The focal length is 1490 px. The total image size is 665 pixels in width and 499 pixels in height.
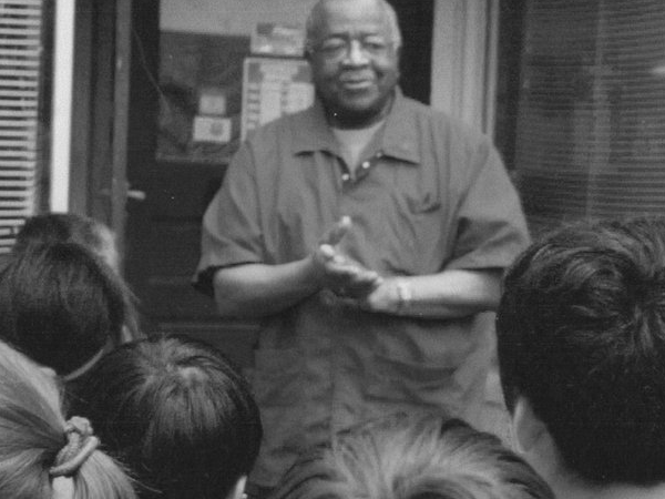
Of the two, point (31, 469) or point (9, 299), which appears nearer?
point (31, 469)

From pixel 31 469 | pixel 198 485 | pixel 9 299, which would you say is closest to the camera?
pixel 31 469

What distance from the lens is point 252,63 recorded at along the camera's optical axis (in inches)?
191

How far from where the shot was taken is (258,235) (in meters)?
3.50

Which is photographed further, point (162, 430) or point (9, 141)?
point (9, 141)

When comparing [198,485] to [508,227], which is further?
[508,227]

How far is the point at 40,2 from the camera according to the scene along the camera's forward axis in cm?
377

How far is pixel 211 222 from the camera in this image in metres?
3.56

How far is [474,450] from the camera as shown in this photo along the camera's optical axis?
146cm

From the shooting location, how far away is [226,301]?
3476 mm

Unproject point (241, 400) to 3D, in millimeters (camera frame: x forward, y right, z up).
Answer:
(2209, -135, -224)

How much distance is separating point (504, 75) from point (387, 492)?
375 centimetres

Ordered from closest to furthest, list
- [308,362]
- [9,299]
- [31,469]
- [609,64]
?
[31,469], [9,299], [308,362], [609,64]

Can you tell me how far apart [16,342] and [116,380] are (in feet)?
2.15

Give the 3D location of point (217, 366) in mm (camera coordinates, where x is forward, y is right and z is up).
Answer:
(2229, -171, -175)

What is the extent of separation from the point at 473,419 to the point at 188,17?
1.86 m

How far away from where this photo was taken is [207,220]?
3.57 m

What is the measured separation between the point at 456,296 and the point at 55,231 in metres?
0.90

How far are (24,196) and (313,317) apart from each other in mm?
896

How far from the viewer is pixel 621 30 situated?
464 centimetres

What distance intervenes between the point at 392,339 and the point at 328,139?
504 millimetres

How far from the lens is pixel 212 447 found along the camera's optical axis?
2.15m

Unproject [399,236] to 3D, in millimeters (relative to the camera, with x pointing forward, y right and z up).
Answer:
(3469, 156, 30)
